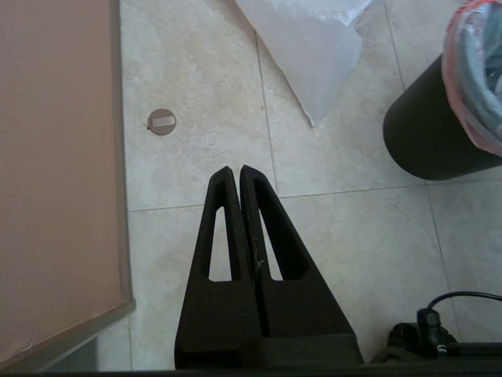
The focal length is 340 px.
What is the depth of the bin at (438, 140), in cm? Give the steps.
Physical size ≈ 19.0 cm
Endpoints: (404, 91), (463, 175)
Size in pixels = √((463 - 404)² + (175 - 91)²) = 103 px
Distance from the camera = focal length × physical size / size in pixels = 340 × 19.0 / 103 = 62.7 cm
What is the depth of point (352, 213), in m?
0.67
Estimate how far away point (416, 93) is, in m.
0.59
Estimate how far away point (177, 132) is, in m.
0.70
